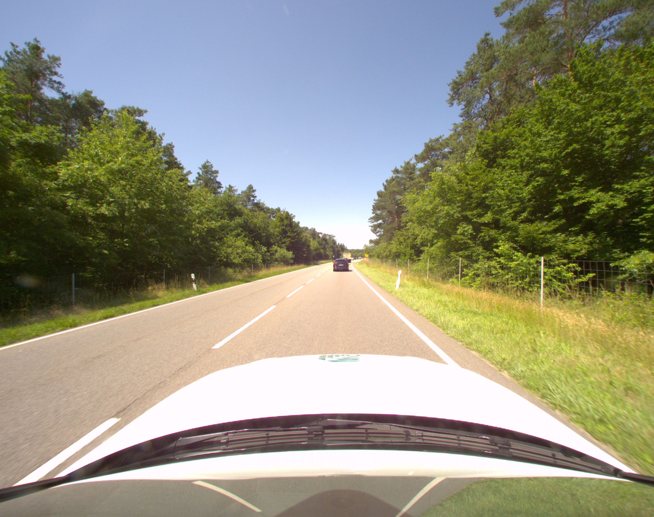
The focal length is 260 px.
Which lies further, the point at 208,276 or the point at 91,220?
the point at 208,276

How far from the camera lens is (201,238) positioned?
2617cm

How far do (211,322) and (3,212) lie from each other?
1009 centimetres

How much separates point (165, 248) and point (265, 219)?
1404 inches

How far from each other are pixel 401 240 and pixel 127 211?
3286 centimetres

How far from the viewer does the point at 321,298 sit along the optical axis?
32.0ft

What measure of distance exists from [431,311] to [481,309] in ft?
5.90

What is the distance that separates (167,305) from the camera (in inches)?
363

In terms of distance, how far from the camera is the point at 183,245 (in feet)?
60.1

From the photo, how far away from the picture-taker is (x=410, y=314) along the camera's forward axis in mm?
6737

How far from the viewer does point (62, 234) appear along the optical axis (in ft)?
37.5

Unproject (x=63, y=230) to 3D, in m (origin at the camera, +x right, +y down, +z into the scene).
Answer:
(-10.71, -1.11, 10.89)

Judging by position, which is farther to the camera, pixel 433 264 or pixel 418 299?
pixel 433 264

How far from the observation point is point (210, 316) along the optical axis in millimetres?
7103

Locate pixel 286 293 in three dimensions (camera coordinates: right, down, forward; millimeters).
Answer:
(-1766, 1521, 11594)

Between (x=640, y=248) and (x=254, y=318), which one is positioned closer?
(x=254, y=318)

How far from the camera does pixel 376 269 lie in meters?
28.1

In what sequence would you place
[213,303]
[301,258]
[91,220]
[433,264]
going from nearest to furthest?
[213,303] → [91,220] → [433,264] → [301,258]

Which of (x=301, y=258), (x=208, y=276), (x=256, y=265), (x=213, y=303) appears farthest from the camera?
(x=301, y=258)

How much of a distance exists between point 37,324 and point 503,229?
17145 mm

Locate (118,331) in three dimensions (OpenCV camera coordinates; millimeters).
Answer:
(-4538, 1576, 5801)

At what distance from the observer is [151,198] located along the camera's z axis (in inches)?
665

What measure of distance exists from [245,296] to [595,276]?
15.4 m
